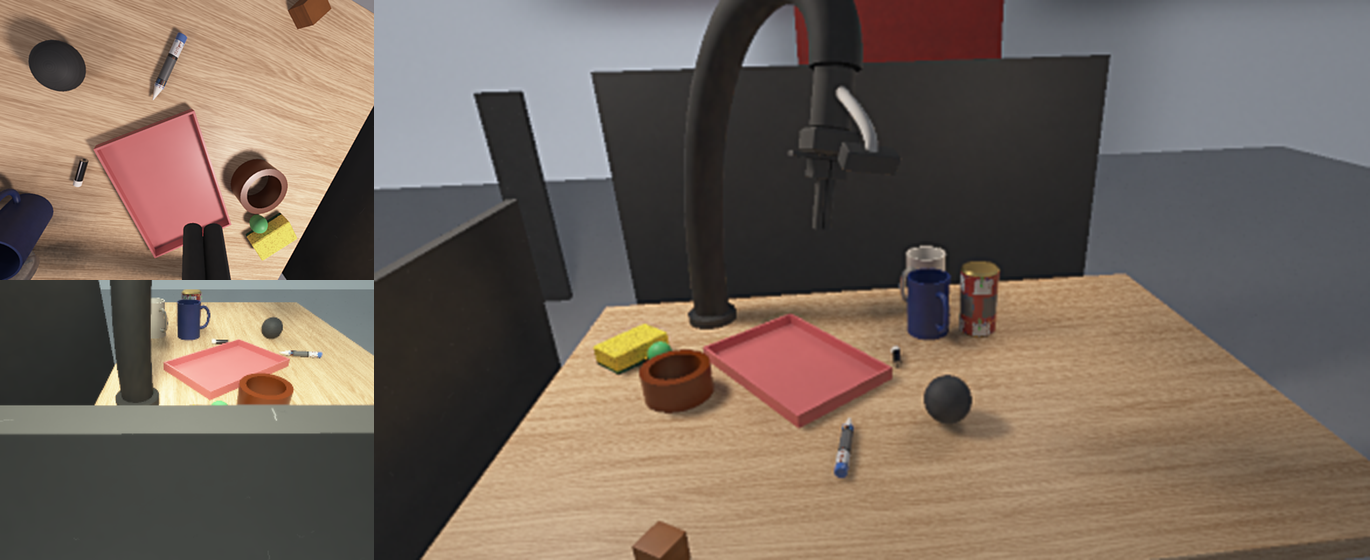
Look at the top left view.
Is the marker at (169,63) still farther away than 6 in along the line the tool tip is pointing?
Yep.

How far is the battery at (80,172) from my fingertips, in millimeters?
308

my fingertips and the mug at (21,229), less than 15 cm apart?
Nope.

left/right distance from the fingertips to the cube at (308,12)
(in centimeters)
18.1 to the right

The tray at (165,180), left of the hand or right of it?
left

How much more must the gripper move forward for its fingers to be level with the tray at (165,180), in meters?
0.244

